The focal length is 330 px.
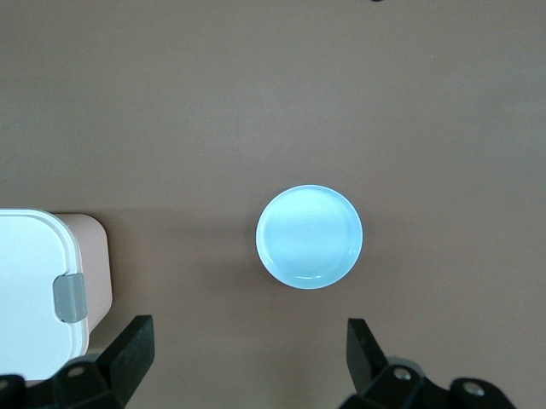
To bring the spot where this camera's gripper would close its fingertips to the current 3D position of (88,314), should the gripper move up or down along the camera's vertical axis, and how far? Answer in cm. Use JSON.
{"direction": "down", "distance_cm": 9.9}

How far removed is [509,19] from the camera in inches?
21.54

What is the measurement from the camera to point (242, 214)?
58.5 centimetres

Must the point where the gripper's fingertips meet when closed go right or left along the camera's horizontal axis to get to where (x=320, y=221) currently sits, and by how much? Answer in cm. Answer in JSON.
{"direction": "right", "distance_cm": 9.0}

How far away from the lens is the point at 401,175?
578mm

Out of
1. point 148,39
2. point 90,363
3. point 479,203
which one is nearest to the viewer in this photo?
point 90,363

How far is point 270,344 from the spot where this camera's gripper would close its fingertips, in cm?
49.2

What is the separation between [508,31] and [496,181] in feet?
0.826

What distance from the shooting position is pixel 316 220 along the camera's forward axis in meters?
0.583

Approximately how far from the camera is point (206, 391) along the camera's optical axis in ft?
2.046

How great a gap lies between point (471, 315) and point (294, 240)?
1.187ft

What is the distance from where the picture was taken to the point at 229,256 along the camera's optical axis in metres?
0.594

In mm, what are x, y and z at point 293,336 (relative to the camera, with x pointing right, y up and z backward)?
(35, -243, -612)

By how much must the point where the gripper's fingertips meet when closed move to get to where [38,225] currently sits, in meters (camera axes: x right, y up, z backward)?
(-0.295, 0.034, -0.260)

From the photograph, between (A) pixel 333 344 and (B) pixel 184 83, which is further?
(A) pixel 333 344

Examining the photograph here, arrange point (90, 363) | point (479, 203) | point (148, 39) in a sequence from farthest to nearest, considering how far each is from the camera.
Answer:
point (479, 203)
point (148, 39)
point (90, 363)

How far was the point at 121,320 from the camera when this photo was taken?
606 millimetres

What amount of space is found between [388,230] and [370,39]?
1.078 ft

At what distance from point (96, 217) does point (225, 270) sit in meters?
0.247

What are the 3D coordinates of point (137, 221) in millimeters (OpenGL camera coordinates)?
(-244, -29, -584)

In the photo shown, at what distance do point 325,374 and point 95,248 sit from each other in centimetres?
46.8

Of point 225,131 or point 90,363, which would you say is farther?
point 225,131

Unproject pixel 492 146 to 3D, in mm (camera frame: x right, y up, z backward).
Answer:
(381, 105, -573)

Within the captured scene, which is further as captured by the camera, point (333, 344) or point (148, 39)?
point (333, 344)

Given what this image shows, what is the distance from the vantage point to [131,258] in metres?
0.592

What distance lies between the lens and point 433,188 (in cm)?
58.1

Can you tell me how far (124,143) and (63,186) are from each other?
0.440 feet
